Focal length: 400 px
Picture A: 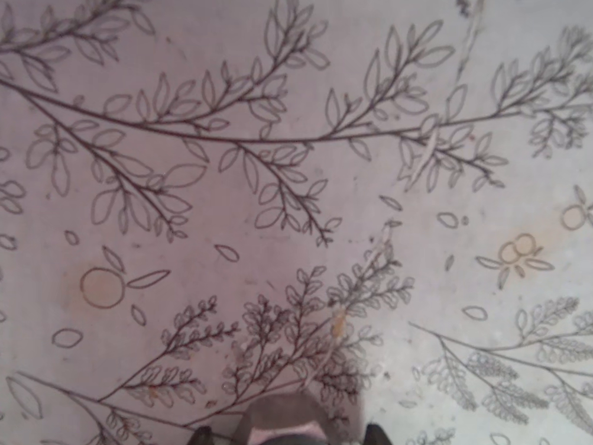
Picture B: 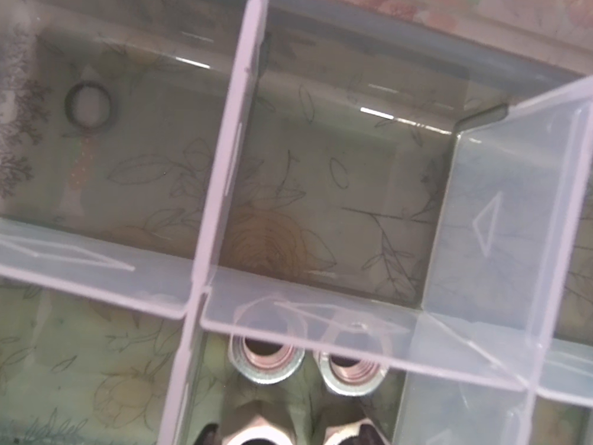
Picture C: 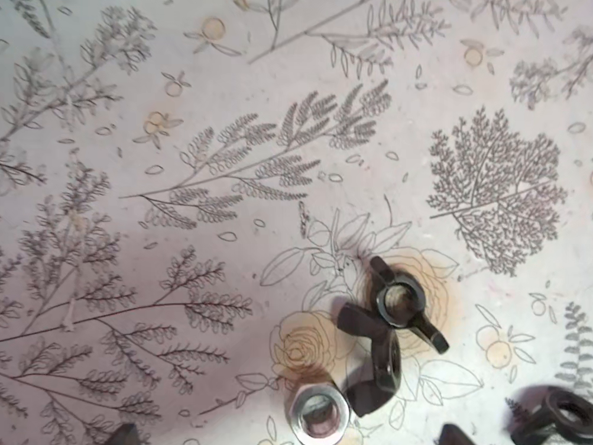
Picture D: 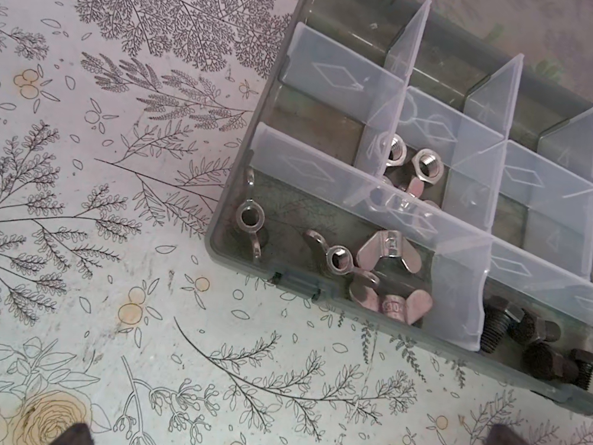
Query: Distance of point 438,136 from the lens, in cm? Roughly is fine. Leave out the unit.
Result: 27
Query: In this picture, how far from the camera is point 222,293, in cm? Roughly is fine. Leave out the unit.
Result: 24
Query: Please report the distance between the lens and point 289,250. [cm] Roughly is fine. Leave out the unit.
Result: 26
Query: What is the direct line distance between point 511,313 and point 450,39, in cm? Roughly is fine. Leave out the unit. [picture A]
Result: 6
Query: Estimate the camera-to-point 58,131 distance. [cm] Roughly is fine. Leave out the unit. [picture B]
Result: 12
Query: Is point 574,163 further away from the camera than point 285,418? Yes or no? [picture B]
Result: No.
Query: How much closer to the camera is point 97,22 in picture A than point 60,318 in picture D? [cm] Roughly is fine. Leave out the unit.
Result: 14
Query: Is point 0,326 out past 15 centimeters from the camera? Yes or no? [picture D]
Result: Yes.
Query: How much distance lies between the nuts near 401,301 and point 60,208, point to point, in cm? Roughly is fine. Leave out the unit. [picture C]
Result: 13
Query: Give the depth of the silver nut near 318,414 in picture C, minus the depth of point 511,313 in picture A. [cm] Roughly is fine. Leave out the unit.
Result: 6
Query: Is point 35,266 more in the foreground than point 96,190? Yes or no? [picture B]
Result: Yes.
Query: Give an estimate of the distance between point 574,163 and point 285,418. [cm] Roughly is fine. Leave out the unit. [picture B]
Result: 11
